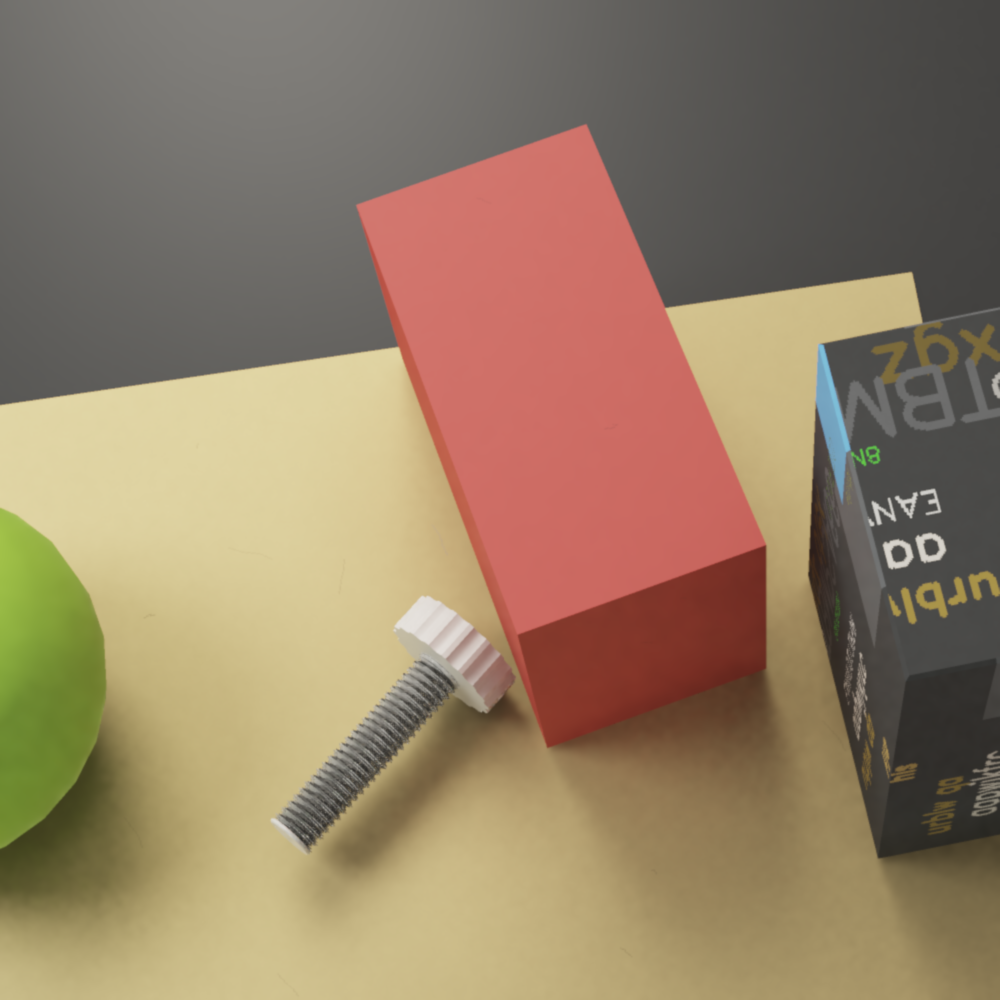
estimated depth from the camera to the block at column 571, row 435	51.3 cm.
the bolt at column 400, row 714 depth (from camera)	55.1 cm.
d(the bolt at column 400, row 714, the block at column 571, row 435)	8.1 cm.
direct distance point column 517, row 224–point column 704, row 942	16.2 cm.
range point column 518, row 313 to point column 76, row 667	12.1 cm.
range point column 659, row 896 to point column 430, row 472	11.8 cm.
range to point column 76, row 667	52.9 cm.
